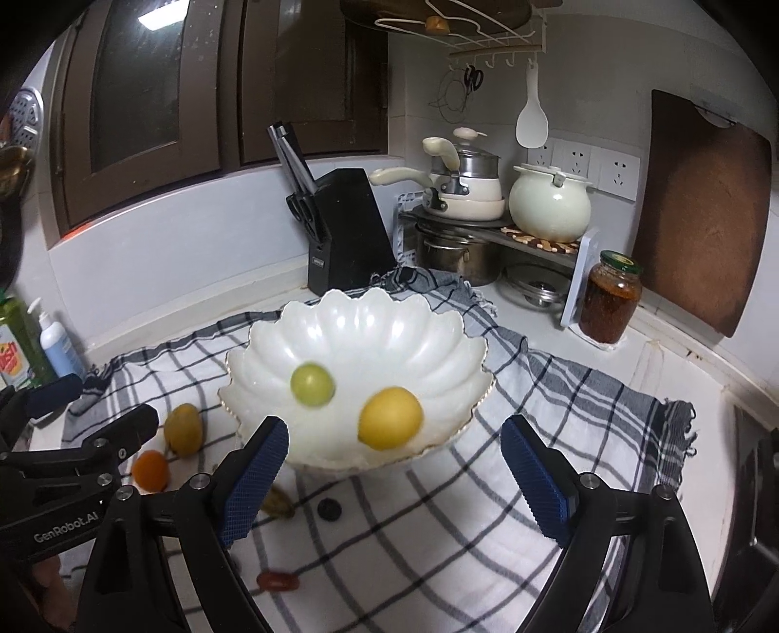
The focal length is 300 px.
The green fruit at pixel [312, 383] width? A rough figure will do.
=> 5 cm
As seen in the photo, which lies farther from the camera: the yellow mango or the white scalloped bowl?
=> the white scalloped bowl
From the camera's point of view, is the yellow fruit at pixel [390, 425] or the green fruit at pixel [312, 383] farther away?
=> the green fruit
